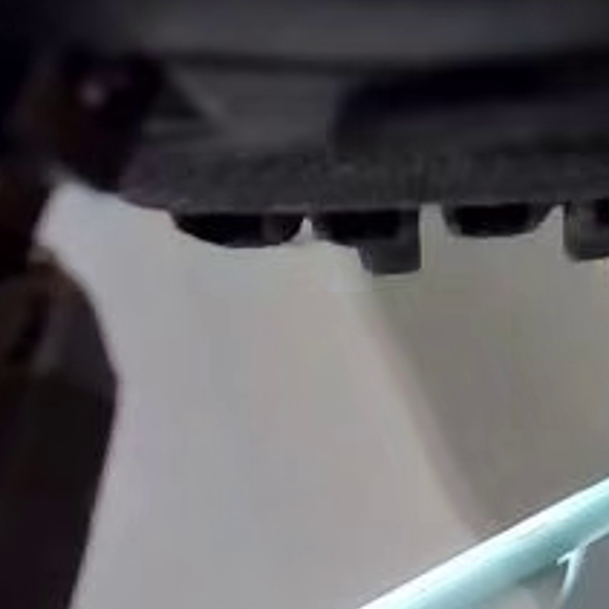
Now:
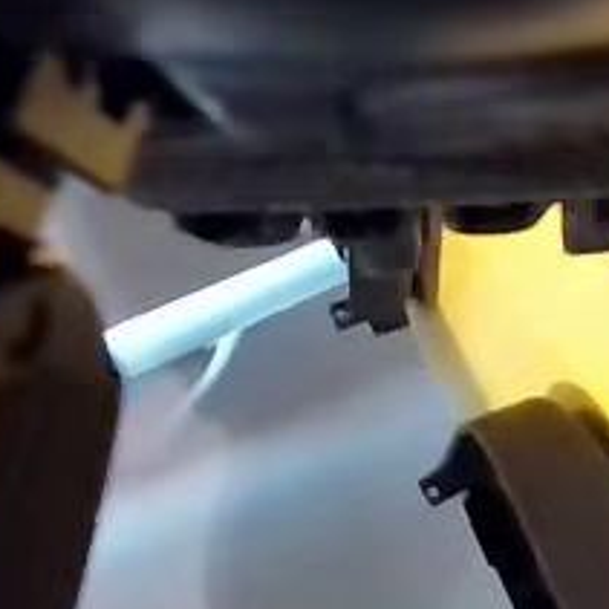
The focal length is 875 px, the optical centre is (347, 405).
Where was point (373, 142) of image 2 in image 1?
on the gripper
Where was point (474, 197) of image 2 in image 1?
on the gripper
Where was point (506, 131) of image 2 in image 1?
on the gripper
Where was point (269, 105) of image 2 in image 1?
on the gripper
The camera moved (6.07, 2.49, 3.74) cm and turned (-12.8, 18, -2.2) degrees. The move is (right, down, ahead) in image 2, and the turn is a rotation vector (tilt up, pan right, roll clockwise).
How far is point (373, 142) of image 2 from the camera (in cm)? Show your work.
Match in image 1: it moves with the camera, so can't triangulate
Estimated depth ≈ 6.5 cm
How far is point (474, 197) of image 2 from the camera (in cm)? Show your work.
Match in image 1: it moves with the camera, so can't triangulate
Estimated depth ≈ 8.0 cm
